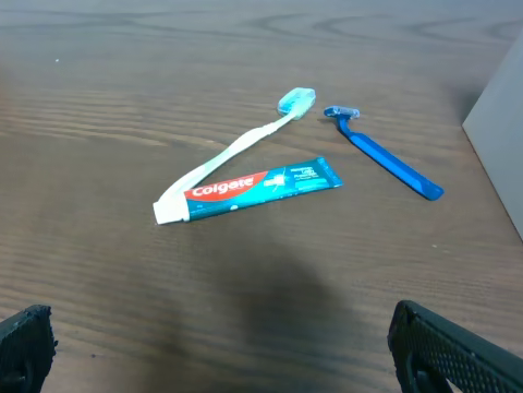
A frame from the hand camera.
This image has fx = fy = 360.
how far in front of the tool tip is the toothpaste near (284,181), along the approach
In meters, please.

0.177

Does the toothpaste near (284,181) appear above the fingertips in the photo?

yes

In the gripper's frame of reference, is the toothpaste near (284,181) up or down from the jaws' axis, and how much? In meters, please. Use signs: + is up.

-0.036

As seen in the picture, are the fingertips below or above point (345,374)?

above

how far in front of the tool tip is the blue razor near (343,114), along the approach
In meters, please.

0.254

